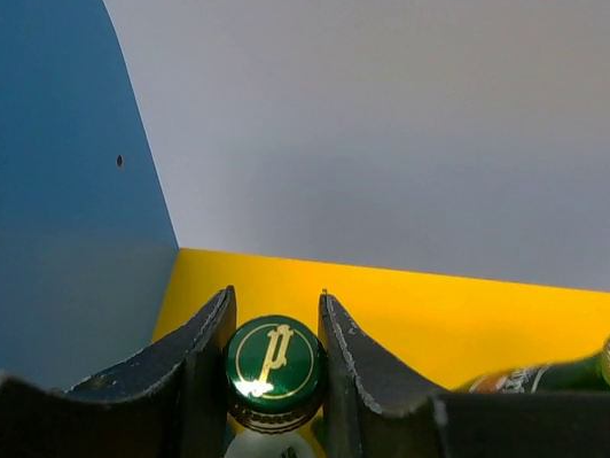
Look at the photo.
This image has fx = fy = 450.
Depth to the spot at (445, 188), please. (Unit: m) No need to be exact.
0.43 metres
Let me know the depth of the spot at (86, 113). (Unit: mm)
193 millimetres
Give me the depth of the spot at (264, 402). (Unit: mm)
103 millimetres
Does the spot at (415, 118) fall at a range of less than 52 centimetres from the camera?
yes
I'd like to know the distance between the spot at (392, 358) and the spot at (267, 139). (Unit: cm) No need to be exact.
34 centimetres
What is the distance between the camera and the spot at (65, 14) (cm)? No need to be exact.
17 centimetres
